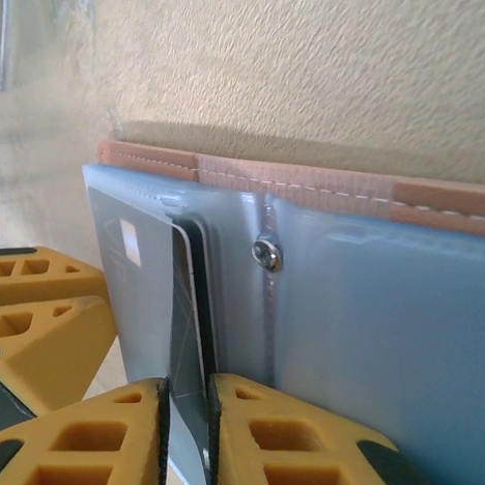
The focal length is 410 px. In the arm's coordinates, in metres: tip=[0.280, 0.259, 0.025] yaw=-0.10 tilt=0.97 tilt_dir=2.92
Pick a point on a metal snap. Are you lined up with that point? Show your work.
Metal snap: pixel (267, 252)
Spot straight below the gripper: (200, 388)
Gap right in the picture ≈ 0.014 m
Gap up in the picture ≈ 0.038 m
Picture right, in the arm's axes = (cos(yaw), sin(yaw)) = (cos(-0.10), sin(-0.10)) = (0.995, -0.100)
Picture up, in the arm's axes = (-sin(yaw), cos(yaw)) = (0.100, 0.995)
Move = gap right × picture right + gap up × picture up = 0.014 × (0.995, -0.100) + 0.038 × (0.100, 0.995) = (0.018, 0.036) m
New position = tip + move = (0.280, 0.259) + (0.018, 0.036) = (0.298, 0.295) m
Distance to move = √(0.018² + 0.036²) = 0.040 m
Lined up (within 0.02 m)? 0.040 ≥ 0.02, so no
